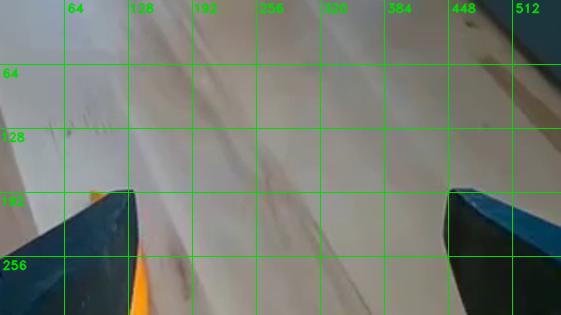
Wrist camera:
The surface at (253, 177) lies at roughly 21.4cm from the camera.
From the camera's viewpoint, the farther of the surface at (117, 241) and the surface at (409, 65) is the surface at (409, 65).
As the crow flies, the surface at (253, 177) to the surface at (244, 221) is 1.7cm.
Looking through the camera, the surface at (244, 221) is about 20.6cm away.
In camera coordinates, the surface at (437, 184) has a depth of 21.3cm.
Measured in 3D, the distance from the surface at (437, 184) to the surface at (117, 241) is 14.7cm.
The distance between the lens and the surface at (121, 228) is 9.1cm.
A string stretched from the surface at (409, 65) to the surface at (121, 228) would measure 17.3cm.
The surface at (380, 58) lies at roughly 24.0cm from the camera.
